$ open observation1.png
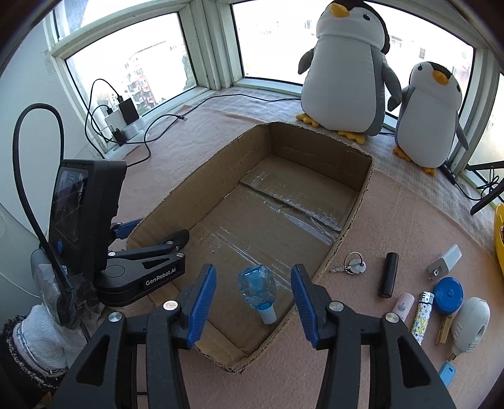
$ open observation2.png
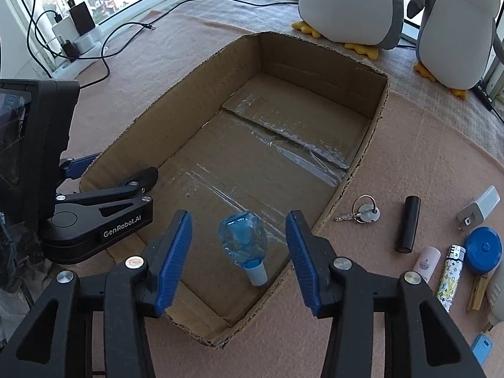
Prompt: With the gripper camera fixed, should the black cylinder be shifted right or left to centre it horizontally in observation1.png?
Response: Left.

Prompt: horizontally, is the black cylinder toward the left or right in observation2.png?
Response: Right.

